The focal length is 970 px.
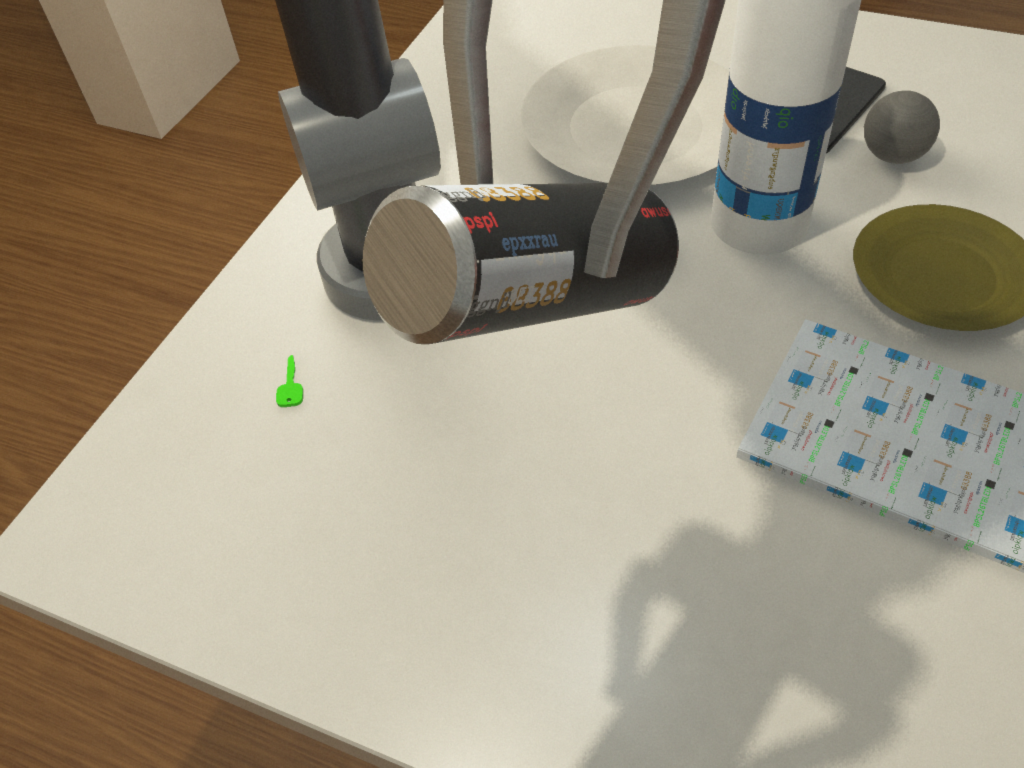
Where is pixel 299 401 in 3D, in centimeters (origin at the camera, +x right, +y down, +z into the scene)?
(-17.2, 1.4, 78.7)

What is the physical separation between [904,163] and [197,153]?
169.6 cm

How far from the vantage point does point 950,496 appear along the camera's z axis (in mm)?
686

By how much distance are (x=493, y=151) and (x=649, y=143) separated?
2.217 ft

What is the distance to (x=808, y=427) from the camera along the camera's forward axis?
2.397 ft

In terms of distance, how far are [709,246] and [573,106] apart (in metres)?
0.242

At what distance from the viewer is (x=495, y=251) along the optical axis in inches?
12.46

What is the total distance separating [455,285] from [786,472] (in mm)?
468

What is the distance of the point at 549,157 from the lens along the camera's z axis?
36.84 inches

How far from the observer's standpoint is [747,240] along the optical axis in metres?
0.857

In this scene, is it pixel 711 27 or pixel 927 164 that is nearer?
pixel 711 27

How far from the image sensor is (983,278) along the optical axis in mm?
825

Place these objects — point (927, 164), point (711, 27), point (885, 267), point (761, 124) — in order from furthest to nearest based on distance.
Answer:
point (927, 164) > point (885, 267) > point (761, 124) > point (711, 27)

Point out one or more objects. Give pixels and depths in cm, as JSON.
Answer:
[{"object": "ball", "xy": [901, 127], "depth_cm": 88.2}, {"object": "key", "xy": [289, 388], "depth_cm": 79.6}]

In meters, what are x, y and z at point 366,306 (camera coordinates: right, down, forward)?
(-0.124, -0.066, 0.826)

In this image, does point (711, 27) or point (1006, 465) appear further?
point (1006, 465)

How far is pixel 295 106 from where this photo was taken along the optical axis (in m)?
0.711

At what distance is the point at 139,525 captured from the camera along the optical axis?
72.6cm
